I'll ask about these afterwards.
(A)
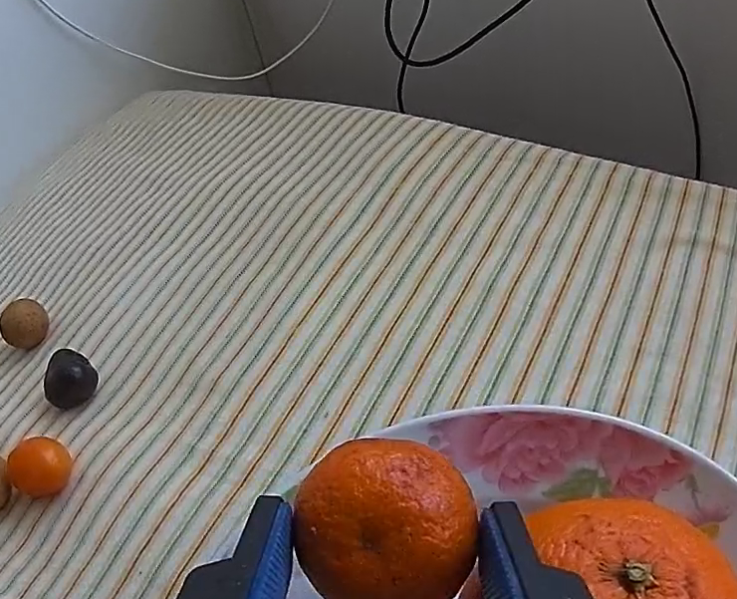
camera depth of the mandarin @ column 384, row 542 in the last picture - 4.0 in.
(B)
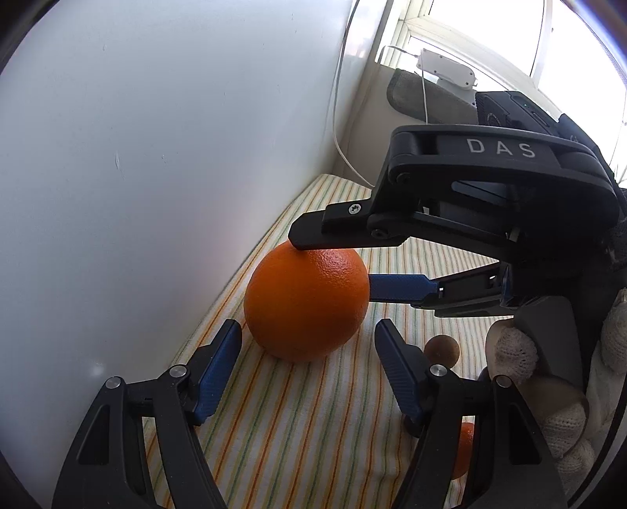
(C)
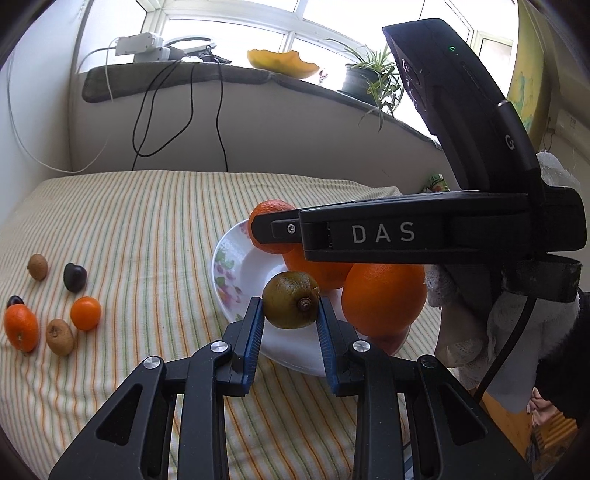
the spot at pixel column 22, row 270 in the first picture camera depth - 13.0 in.
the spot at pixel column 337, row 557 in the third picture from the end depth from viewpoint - 4.1 in.
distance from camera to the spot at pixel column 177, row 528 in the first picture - 7.6 in.
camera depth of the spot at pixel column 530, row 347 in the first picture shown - 8.8 in.
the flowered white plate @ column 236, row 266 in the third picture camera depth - 7.1 in.
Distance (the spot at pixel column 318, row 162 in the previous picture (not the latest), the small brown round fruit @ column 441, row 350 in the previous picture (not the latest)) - 9.4 in.
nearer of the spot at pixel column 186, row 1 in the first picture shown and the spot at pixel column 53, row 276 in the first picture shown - The spot at pixel column 53, row 276 in the first picture shown.
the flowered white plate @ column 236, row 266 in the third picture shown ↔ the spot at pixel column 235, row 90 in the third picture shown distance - 15.5 in.
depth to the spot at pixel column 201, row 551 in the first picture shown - 7.3 in.
